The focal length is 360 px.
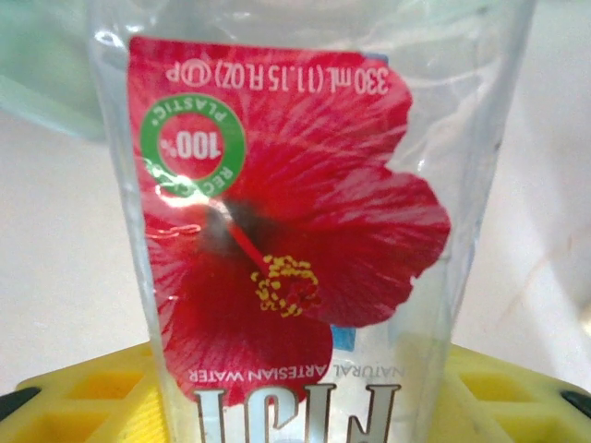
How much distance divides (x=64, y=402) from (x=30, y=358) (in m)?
0.39

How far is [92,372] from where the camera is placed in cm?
7.1

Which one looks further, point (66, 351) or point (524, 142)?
point (66, 351)

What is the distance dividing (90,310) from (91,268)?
0.136ft

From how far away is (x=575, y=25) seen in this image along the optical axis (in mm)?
288

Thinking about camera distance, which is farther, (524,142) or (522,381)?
(524,142)

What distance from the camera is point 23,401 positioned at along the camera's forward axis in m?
0.06

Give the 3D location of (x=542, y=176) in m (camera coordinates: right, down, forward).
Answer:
(0.195, -0.035, 0.282)

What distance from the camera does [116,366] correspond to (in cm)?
7.2

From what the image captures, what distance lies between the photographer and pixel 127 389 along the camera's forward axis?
7.2cm

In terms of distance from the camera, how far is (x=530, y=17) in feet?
0.97

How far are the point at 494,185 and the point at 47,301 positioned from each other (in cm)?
43.1

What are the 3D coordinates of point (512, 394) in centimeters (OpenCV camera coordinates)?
(4.2, 3.3, 6.8)

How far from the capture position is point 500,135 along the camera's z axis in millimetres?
284

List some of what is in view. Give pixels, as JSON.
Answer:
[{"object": "clear plastic bottle", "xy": [278, 232]}]

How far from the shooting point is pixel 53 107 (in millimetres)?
271

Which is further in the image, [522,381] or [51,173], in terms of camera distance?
[51,173]
